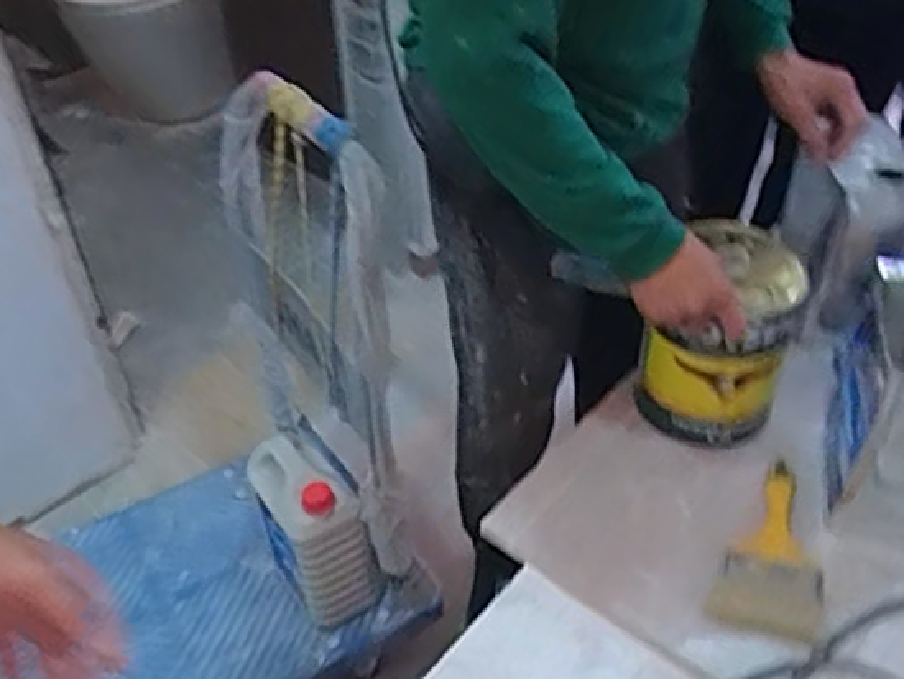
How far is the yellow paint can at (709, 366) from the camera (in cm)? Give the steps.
Edges: (755, 226), (682, 441)
True size across the view ≈ 26.8 cm
Size in pixels = √((755 - 682)² + (441 - 226)²) = 227 px
Focal length ≈ 960 px
Distance from the camera = focal length × true size / size in pixels = 960 × 26.8 / 227 = 113.3 cm
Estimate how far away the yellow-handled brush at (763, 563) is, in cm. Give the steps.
Edges: (780, 460), (780, 638)
True size across the view ≈ 18.9 cm
Size in pixels = 638 - 460 = 178 px
Distance from the camera = focal length × true size / size in pixels = 960 × 18.9 / 178 = 101.9 cm
